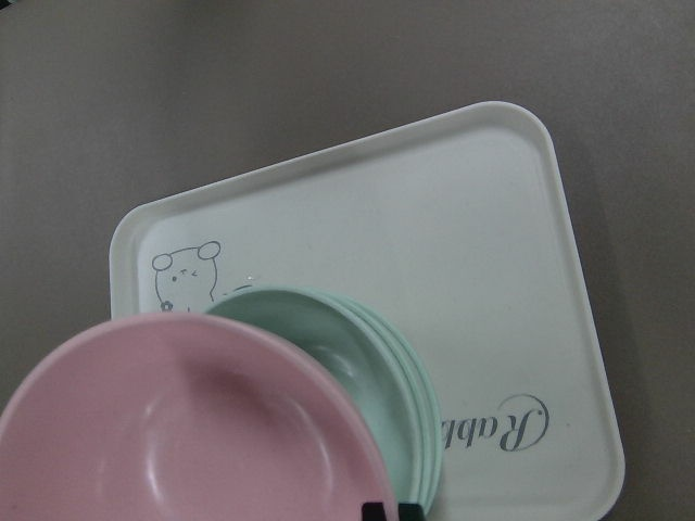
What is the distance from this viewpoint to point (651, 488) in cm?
23.4

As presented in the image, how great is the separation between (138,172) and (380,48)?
8.09 inches

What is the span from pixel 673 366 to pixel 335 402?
0.166 metres

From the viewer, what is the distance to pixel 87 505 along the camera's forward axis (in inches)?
8.06

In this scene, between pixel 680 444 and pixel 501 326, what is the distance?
0.314 feet

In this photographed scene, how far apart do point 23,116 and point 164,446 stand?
38.1cm

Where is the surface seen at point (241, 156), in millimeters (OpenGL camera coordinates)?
(-75, 71, -351)

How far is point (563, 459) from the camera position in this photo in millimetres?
249

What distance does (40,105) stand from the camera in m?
0.442

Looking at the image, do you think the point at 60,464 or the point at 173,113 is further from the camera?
the point at 173,113

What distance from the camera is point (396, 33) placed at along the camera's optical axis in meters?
0.318

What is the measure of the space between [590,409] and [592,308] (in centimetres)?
5.0

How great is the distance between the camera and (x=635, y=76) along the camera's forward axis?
0.261 metres

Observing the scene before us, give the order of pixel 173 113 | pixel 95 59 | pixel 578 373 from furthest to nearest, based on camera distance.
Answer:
pixel 95 59, pixel 173 113, pixel 578 373

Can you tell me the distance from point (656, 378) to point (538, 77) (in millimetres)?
169

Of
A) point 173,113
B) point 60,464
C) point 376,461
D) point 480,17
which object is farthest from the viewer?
point 173,113

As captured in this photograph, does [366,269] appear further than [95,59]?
No

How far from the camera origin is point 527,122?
272 mm

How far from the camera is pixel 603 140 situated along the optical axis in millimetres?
263

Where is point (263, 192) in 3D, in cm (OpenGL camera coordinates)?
(-5.8, 4.5, -33.8)

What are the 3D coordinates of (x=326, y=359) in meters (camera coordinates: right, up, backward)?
(-0.012, -0.056, -0.277)

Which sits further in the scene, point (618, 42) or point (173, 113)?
point (173, 113)

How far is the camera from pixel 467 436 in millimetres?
267
